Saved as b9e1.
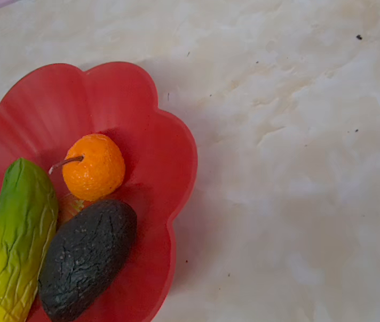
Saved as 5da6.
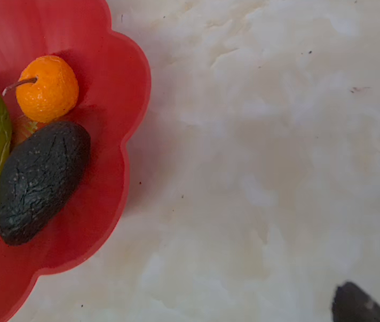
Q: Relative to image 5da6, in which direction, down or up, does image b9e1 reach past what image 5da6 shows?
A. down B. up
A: B
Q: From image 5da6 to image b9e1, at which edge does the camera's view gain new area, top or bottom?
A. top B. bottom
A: A
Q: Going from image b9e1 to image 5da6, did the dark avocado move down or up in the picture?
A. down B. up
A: B
